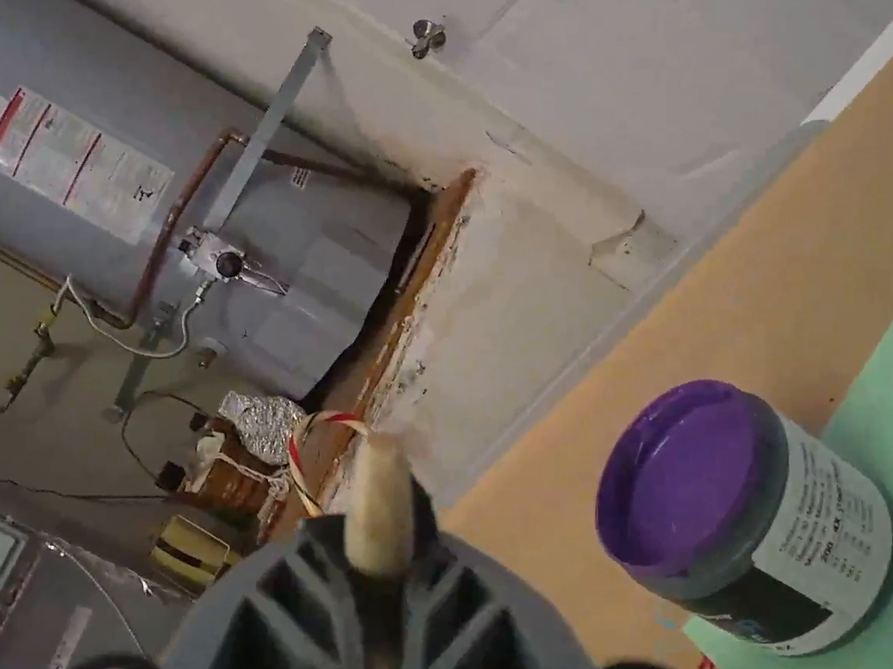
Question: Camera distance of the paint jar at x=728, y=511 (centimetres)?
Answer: 21.1

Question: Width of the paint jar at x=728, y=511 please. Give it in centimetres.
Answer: 6.6

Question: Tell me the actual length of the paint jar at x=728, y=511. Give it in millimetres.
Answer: 99

